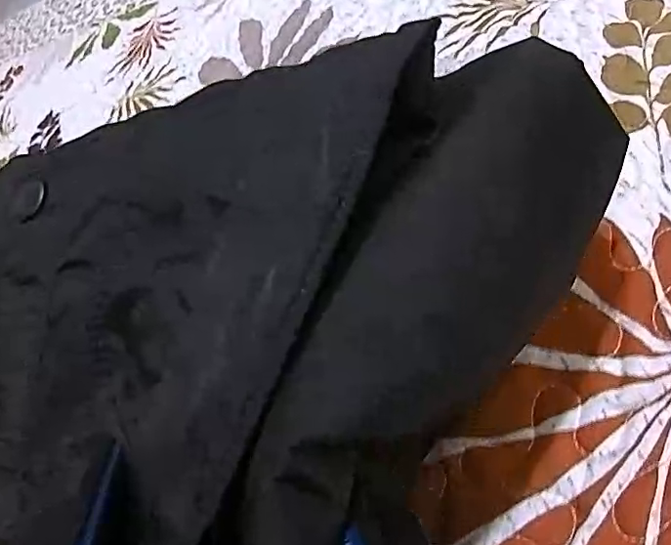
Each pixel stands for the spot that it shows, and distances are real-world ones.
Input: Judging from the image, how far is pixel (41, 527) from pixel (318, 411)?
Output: 5.2 cm
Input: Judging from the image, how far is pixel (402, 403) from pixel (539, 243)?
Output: 5.1 cm
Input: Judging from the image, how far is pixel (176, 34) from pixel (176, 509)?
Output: 49.5 cm
